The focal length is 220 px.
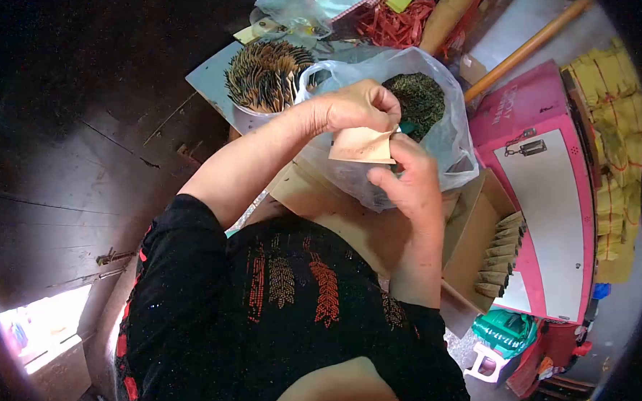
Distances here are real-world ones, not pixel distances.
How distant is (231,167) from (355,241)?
299mm

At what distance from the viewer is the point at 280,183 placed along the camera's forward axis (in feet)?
1.379

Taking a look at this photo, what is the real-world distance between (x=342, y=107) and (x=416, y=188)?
120mm

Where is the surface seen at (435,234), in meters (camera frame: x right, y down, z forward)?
(0.146, 0.043, 0.254)

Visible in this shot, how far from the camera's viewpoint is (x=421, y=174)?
22.4cm

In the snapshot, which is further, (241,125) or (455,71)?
(455,71)

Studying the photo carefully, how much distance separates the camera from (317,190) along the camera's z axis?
435 millimetres

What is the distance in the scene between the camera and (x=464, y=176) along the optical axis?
0.338 meters

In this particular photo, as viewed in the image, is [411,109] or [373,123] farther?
[411,109]

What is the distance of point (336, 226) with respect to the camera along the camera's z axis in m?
0.438

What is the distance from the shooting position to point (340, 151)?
0.312 meters

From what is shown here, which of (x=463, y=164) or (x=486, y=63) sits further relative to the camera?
(x=486, y=63)

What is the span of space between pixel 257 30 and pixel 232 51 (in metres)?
0.088

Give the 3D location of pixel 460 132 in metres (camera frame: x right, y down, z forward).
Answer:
(0.273, -0.133, 0.355)

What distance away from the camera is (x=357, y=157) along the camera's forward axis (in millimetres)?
284

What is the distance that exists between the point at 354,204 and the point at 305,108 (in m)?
0.256

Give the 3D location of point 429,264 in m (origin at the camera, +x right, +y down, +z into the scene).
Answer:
(0.153, 0.090, 0.276)

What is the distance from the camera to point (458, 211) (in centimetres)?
50.8

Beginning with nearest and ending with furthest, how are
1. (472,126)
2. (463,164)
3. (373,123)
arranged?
(373,123), (463,164), (472,126)

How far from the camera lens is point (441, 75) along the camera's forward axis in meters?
0.349

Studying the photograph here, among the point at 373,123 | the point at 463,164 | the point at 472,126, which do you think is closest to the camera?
the point at 373,123

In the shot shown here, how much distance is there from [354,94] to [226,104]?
1.008ft

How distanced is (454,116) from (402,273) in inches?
12.02
